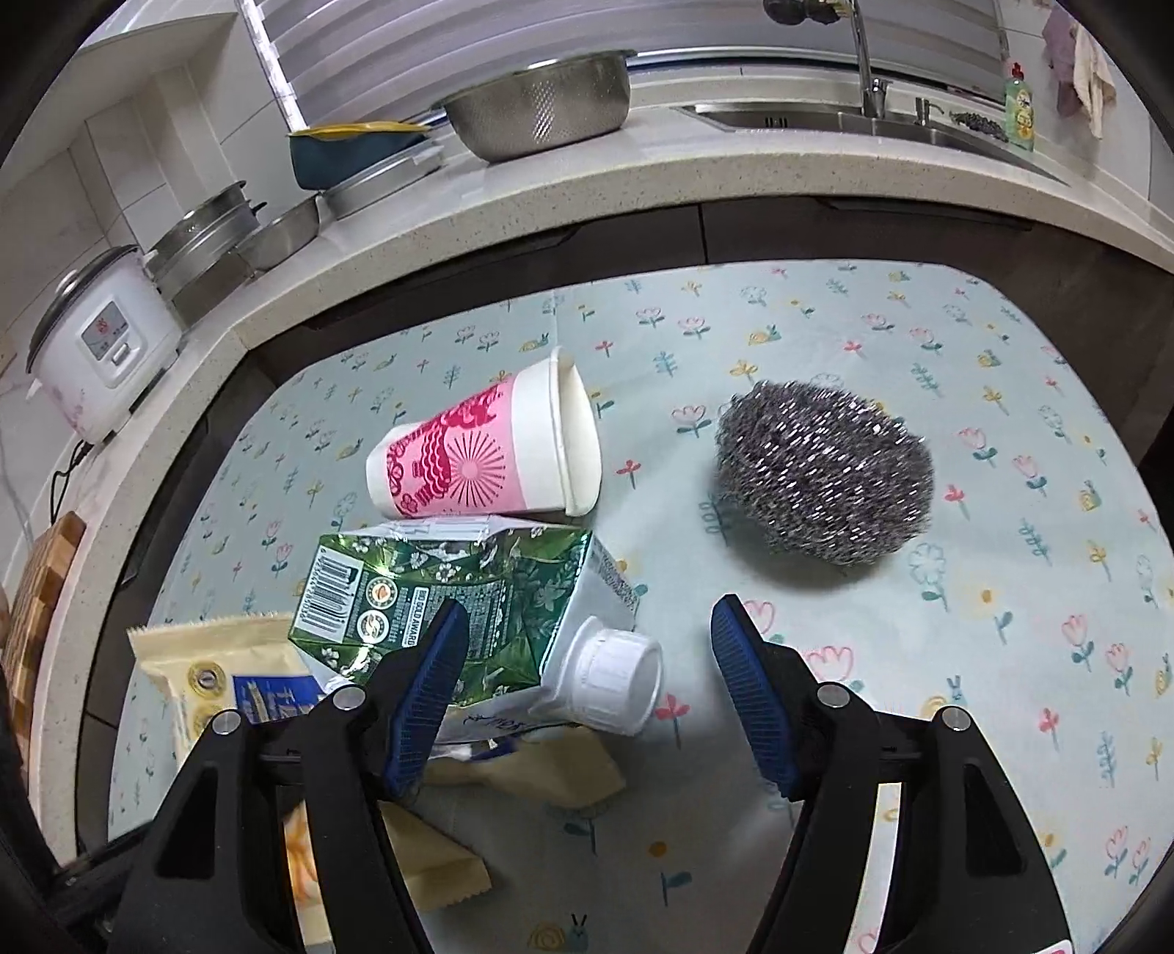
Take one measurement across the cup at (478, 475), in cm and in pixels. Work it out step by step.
Physical size ~ 9.3 cm
Endpoints: (393, 518), (594, 418)
Size in the image = sqrt((594 - 393)**2 + (518 - 418)**2) = 225 px
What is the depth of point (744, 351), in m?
0.217
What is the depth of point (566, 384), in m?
0.183
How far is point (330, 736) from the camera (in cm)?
6.2
